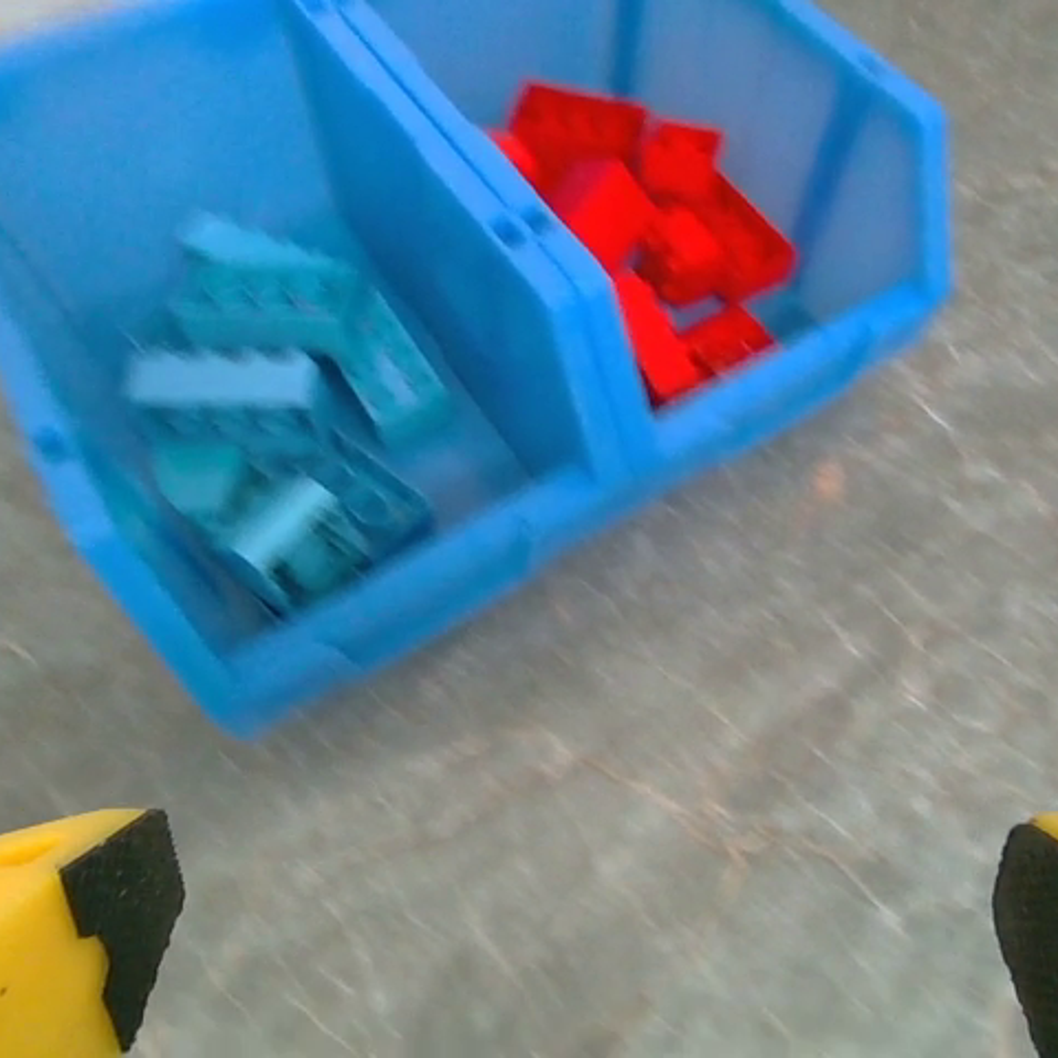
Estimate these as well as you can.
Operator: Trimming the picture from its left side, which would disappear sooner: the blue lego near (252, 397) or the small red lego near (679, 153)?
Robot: The blue lego.
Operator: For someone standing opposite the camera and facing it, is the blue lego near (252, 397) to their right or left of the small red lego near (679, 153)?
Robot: Right.
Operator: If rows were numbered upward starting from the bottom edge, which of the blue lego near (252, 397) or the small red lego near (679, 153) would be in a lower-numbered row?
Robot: The blue lego.
